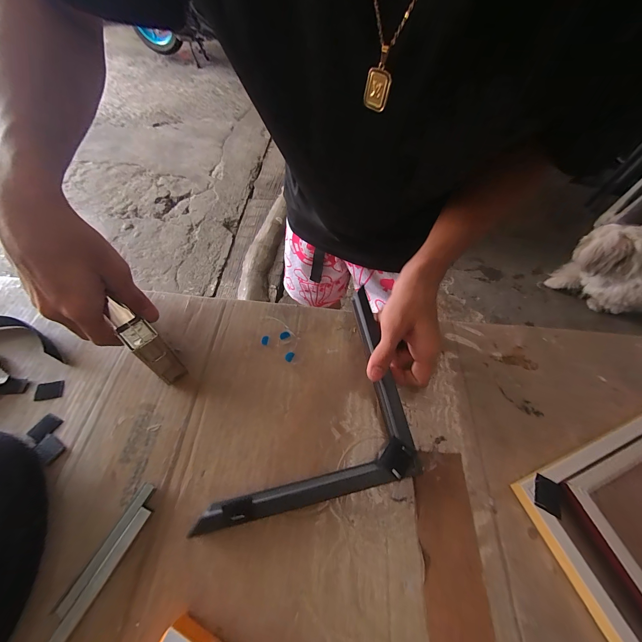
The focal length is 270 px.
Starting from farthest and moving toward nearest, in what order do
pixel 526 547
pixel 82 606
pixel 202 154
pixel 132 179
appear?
pixel 202 154
pixel 132 179
pixel 526 547
pixel 82 606

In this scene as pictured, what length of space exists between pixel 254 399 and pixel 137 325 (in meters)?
0.131

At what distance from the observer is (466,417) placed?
28.8 centimetres

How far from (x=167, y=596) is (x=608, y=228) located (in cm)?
180.4

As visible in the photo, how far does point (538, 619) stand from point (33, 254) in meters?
0.467

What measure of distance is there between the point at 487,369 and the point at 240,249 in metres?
1.436

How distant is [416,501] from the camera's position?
0.248 m

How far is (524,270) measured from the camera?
1574 mm

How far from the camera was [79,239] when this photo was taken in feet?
0.716

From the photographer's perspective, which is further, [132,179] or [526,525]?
[132,179]

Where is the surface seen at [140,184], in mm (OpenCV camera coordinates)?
(-1172, -889, 1782)

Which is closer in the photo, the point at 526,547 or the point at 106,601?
the point at 106,601

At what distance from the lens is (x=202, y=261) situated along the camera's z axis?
1466mm

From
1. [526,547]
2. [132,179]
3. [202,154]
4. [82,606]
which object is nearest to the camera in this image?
[82,606]

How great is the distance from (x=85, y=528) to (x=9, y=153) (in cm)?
29.3

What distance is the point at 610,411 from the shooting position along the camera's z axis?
0.954 ft

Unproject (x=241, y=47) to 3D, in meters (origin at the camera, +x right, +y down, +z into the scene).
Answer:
(-0.086, -0.297, 0.298)

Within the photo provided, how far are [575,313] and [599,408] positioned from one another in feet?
4.807

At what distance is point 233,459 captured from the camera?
10.27 inches

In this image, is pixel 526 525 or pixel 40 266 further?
pixel 526 525

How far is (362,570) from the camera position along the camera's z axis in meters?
0.226

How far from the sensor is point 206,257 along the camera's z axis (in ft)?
4.847

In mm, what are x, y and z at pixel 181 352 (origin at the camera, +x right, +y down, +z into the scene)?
(-160, 36, 312)
